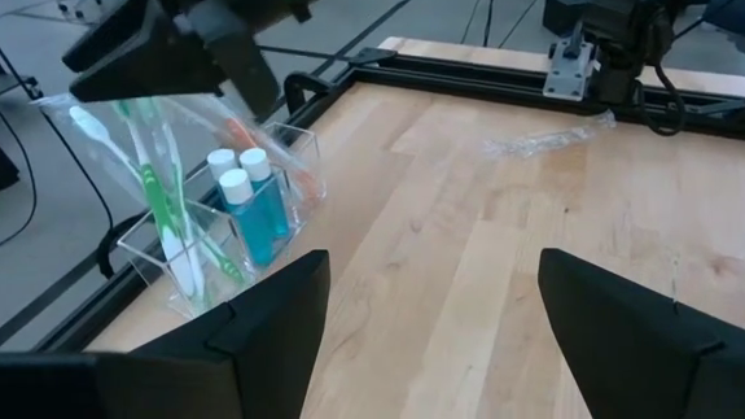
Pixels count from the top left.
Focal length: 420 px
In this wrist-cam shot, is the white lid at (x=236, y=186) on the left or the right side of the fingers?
Left.
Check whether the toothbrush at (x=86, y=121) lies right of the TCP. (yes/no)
No.
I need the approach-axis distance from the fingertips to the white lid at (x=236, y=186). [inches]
8.4 in.
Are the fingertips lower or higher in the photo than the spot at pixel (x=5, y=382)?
Higher.
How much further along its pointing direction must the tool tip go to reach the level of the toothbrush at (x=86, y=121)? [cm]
21.4 cm.
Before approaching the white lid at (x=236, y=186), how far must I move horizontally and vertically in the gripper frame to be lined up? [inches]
Left: 5.3 in / down: 2.1 in.
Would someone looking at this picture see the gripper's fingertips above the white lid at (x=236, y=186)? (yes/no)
No.
